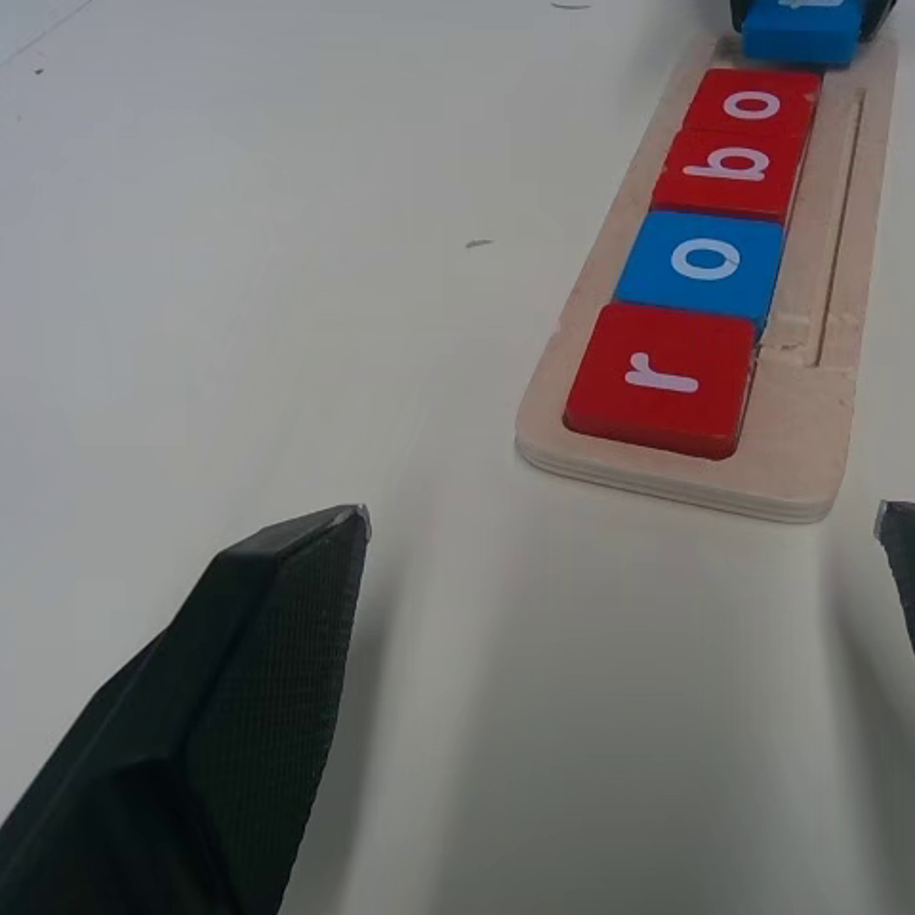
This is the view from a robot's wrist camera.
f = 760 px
(1) In the robot's view, is the red block at (x=664, y=376) narrower than 7.3 centimeters? Write 1 for yes and 0 for no.
Solution: 1
(2) For the red block at (x=664, y=376) to end up horizontally centred in the image, which way sideways does it need to move?
Solution: left
